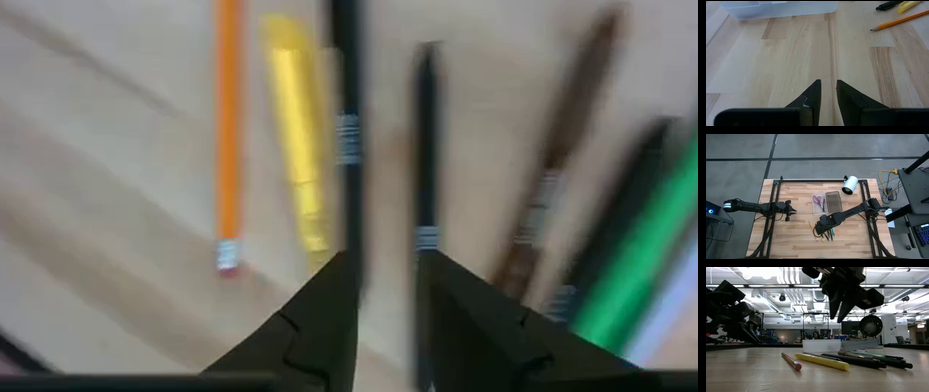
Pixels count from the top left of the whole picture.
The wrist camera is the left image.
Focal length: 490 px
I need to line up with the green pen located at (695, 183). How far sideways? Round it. Right by 9 cm
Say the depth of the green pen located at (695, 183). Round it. 15 cm
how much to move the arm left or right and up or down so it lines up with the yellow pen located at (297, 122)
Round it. Left by 3 cm / up by 2 cm
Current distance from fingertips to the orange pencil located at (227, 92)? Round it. 12 cm
